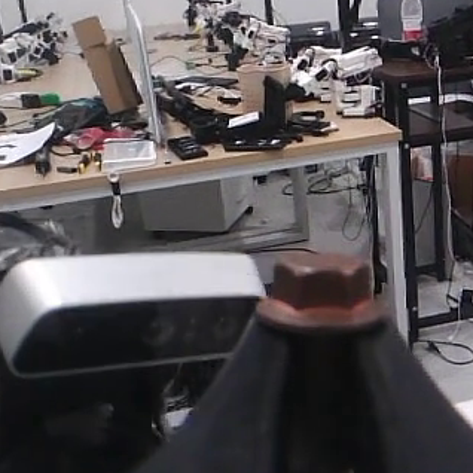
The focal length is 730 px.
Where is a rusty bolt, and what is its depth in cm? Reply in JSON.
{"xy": [322, 290], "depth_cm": 10.9}
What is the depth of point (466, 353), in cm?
210.0
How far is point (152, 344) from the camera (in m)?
0.20
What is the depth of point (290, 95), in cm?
190.5
